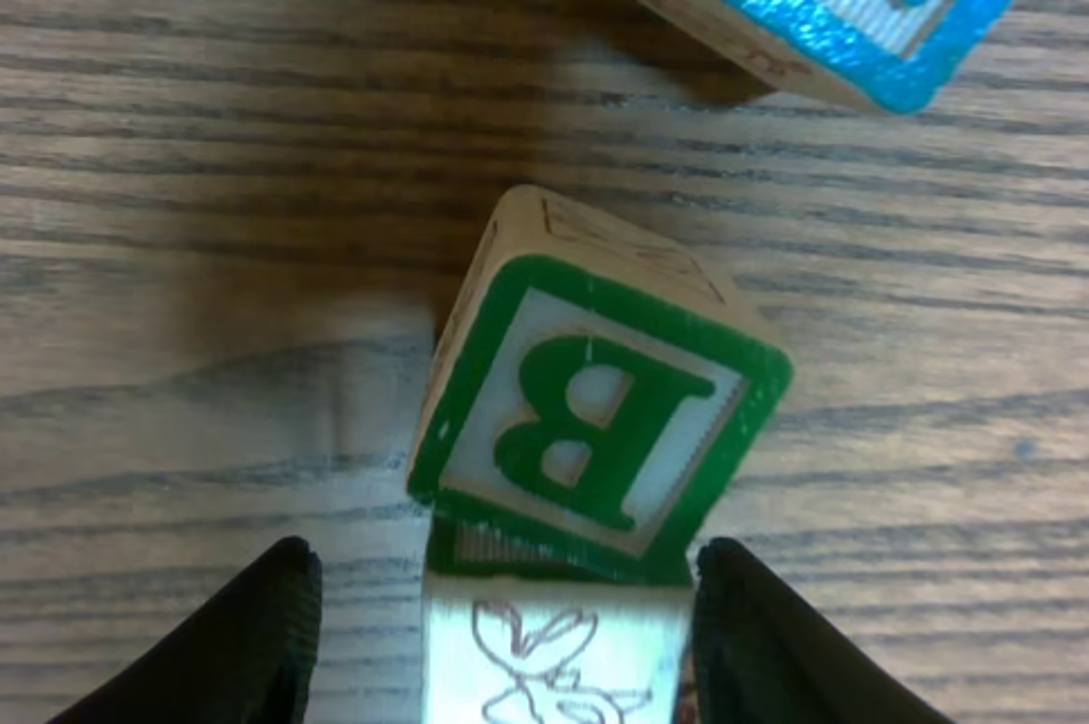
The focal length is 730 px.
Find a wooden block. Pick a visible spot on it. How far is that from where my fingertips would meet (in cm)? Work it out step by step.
Where the fingertips would meet: at (488, 580), depth ≈ 9.5 cm
Wooden block: at (554, 644), depth ≈ 7.9 cm
Forward = object depth - fingertip depth = 7.9 - 9.5 = -1.6 cm
Right of the fingertips ≈ 0.7 cm
Down from the fingertips ≈ 0.1 cm
Straight-line distance = sqrt(forward^2 + right^2 + down^2) = sqrt((-1.6)^2 + 0.7^2 + 0.1^2) = 1.7 cm
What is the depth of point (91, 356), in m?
0.103
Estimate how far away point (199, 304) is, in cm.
10.0
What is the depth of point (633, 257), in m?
0.075
